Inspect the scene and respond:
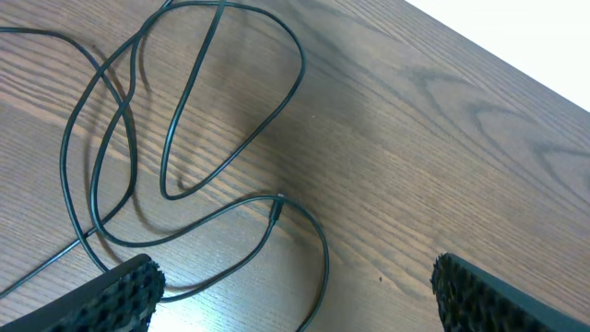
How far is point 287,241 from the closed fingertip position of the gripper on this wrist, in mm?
221

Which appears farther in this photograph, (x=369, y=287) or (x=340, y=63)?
(x=340, y=63)

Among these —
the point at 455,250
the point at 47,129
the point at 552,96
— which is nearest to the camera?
the point at 47,129

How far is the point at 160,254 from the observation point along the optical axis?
0.930 ft

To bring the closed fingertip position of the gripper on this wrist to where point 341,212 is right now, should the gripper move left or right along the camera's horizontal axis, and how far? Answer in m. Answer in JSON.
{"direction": "right", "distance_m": 0.049}

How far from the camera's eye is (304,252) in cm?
31.4

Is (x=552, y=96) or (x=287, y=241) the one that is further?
(x=552, y=96)

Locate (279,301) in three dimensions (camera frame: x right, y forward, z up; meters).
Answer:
(-0.018, 0.300, -0.135)

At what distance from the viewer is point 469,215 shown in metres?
0.36

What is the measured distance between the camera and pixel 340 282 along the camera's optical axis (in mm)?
316

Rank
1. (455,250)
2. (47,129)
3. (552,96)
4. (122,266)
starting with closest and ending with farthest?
(122,266) < (47,129) < (455,250) < (552,96)

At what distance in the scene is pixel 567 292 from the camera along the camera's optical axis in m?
0.38

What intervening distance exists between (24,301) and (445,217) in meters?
0.43

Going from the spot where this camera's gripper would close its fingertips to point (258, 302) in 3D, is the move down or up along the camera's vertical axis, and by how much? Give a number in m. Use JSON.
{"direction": "down", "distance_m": 0.100}

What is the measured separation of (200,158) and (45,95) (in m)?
0.16

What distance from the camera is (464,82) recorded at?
40.0cm

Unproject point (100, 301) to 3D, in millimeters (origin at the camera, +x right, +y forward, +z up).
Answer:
(-48, 72, -33)

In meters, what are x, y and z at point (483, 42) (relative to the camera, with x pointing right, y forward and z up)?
(0.258, 0.412, 0.172)

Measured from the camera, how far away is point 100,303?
72 millimetres

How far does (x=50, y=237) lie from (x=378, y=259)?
0.32m

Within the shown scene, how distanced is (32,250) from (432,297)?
1.315ft

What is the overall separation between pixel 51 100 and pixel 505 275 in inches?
21.06

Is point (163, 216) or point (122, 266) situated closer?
point (122, 266)

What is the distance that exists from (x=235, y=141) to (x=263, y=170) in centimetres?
4.2

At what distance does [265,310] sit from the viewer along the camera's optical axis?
29.5cm

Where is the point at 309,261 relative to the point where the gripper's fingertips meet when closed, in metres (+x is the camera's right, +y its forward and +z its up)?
(0.013, 0.218, -0.066)

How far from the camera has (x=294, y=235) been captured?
12.39 inches
